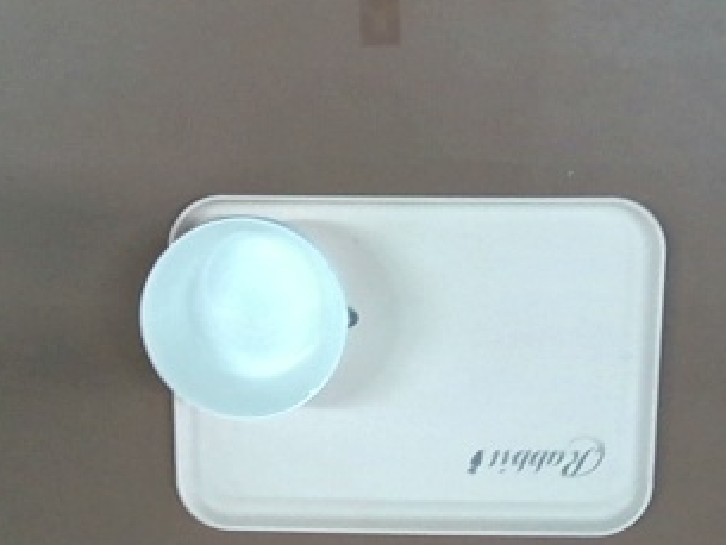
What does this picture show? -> It shows a light blue bowl resting on the left side of an off-white tray on a brown surface.
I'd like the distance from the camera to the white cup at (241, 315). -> Roughly 0.567 metres.
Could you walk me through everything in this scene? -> A pale, rounded rectangular tray lies on a brown surface, seen from above. A light blue bowl sits at its left side, slightly over the edge. The word "Rabbit" is printed upside down near the tray's lower right corner, and a small brown patch shows at the top of the view.
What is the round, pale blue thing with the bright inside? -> A bowl
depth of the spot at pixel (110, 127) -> It's roughly 0.566 metres from the lens.
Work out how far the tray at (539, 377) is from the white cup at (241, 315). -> About 0.191 metres.
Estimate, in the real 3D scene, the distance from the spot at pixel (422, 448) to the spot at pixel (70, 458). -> My estimate is 0.231 metres.
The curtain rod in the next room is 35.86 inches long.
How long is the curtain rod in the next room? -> The curtain rod is 35.86 inches long.
